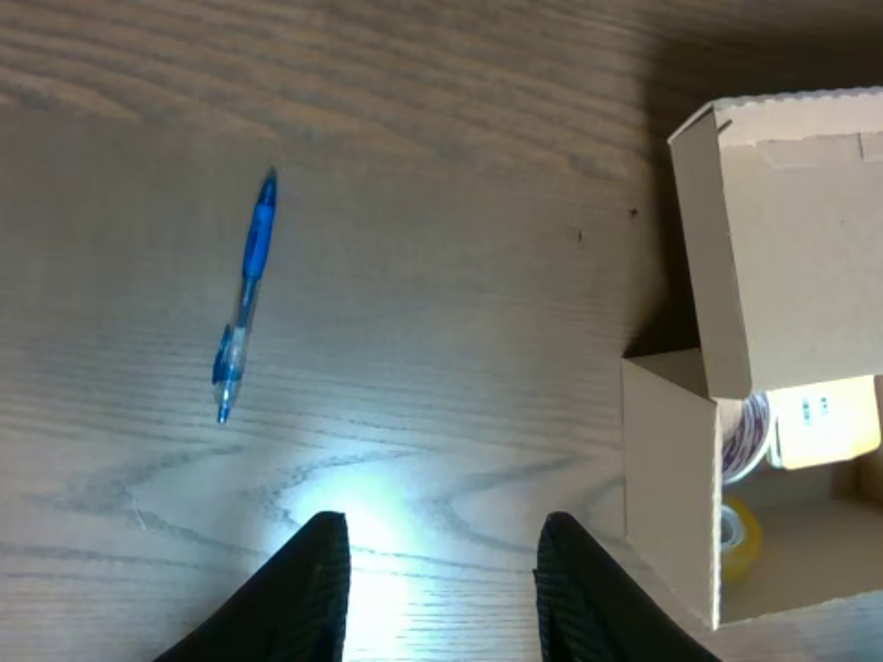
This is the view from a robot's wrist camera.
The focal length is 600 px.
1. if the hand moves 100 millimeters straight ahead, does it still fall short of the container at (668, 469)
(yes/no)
yes
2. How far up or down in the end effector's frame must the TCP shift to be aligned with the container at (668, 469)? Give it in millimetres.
down by 155 millimeters
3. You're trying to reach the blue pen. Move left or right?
left
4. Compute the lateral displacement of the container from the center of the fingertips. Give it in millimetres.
right by 136 millimeters
